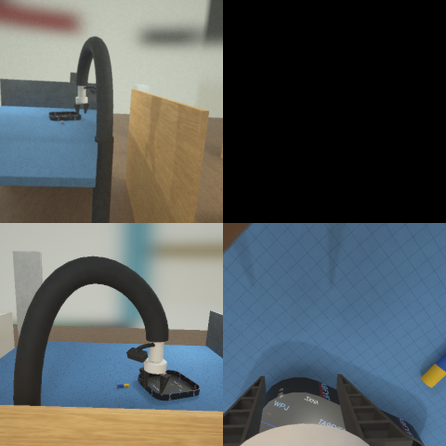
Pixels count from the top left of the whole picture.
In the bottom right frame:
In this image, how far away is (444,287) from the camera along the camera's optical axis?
0.213 m

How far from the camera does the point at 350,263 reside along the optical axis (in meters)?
0.191

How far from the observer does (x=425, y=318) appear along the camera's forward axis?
22.3cm

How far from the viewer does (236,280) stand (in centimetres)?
17.9

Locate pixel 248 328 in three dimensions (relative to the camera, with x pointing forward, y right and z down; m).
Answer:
(0.199, -0.085, -0.006)

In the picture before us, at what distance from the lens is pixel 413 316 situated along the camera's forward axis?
221 millimetres

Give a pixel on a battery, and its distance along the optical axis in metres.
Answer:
(444,365), 0.234 metres

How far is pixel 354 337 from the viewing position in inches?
8.67

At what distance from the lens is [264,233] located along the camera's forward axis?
0.169 m

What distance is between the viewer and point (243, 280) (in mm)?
181

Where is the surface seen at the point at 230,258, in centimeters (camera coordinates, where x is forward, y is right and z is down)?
(17.2, -9.0, -6.6)
